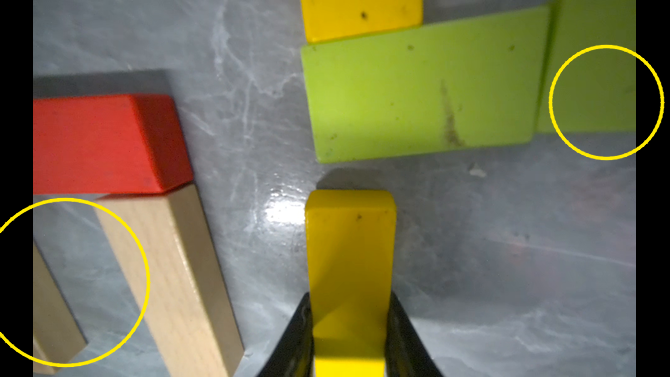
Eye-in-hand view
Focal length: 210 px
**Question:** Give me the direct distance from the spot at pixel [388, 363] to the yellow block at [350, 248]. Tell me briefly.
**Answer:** Approximately 1.3 inches.

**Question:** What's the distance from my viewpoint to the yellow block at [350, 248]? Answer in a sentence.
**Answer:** The yellow block at [350, 248] sits about 2.7 inches away.

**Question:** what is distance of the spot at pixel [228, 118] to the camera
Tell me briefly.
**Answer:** Maybe 3.0 inches.

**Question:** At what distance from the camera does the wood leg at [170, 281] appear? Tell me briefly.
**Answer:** Looks like 3.3 inches.

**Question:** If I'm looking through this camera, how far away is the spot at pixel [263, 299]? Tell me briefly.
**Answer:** About 4.0 inches from the camera.

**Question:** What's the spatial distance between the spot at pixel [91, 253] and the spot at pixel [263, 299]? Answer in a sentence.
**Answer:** I get 3.3 inches.

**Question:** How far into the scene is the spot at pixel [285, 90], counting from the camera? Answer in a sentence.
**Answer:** I'd say 2.8 inches.

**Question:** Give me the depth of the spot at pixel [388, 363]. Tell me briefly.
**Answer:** Looks like 2.5 inches.

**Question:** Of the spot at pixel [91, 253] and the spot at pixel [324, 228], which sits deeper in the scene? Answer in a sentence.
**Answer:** The spot at pixel [91, 253] is farther.

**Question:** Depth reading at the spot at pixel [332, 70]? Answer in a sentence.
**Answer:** It's 2.2 inches away.

